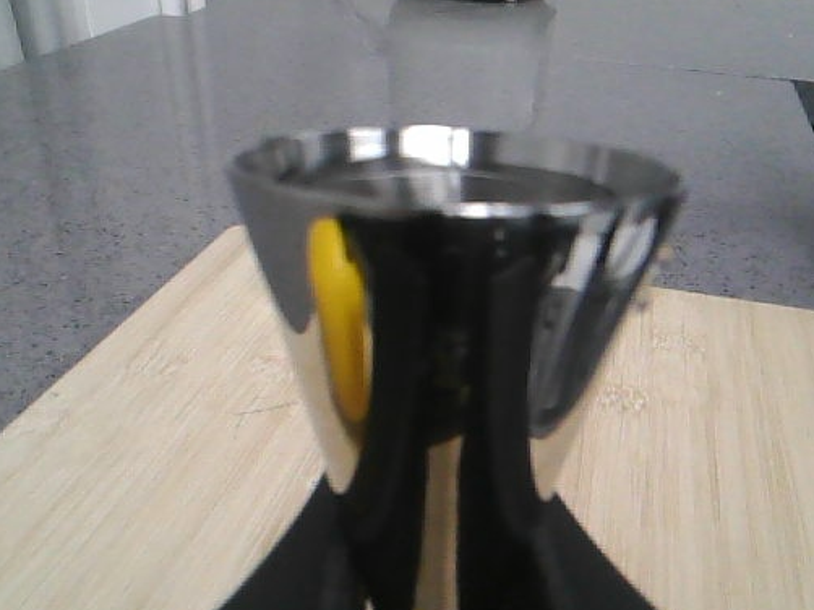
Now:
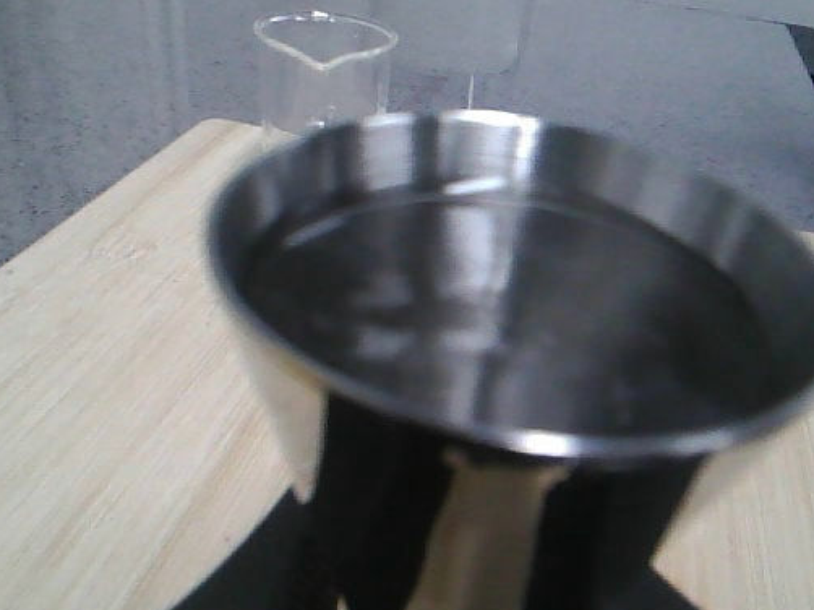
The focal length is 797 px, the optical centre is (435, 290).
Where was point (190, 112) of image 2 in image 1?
[219, 215]
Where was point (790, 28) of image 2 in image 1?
[796, 84]
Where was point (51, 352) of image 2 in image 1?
[94, 473]
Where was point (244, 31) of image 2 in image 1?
[268, 126]
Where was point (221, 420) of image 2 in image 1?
[247, 534]
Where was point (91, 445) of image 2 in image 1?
[131, 564]
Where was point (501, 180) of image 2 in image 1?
moved
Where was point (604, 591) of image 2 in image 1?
on the gripper
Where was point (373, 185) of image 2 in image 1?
moved
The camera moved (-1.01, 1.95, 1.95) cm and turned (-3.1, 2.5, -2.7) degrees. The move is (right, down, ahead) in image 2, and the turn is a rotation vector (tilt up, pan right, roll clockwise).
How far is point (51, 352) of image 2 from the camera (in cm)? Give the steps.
In image 1: (94, 473)
Lens distortion: small
With the camera's turn undone = (94, 473) rotated by (3.1, -2.5, 2.7) degrees = (49, 414)
Disparity in y = 414 - 352 = 62 px
Pixels from centre = 414 - 290 = 124 px
Depth = (focal length * move down - pixels from centre * move ahead) / disparity = (797 * 1.95 - 124 * 1.95) / 62 = (1554.15 - 241.8) / 62 = 1312.35 / 62 = 21.2 cm
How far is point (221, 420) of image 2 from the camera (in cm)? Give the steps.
In image 1: (247, 534)
Lens distortion: small
With the camera's turn undone = (247, 534) rotated by (3.1, -2.5, 2.7) degrees = (203, 480)
Disparity in y = 480 - 420 = 60 px
Pixels from centre = 480 - 290 = 190 px
Depth = (focal length * move down - pixels from centre * move ahead) / disparity = (797 * 1.95 - 190 * 1.95) / 60 = (1554.15 - 370.5) / 60 = 1183.65 / 60 = 19.7 cm
